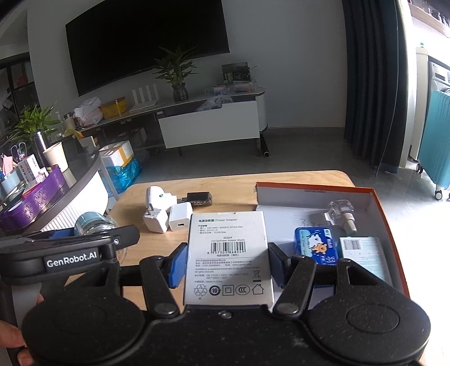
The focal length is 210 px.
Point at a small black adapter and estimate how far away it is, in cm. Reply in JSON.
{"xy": [200, 198], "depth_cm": 40.1}
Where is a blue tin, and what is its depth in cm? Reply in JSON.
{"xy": [315, 245], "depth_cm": 26.3}
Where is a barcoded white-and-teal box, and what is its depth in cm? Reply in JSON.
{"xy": [363, 253], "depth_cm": 23.3}
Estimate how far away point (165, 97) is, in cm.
143.7
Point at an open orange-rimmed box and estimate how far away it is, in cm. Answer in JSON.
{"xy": [371, 219], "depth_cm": 30.2}
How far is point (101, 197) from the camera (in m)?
0.74
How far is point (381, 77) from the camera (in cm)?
78.6
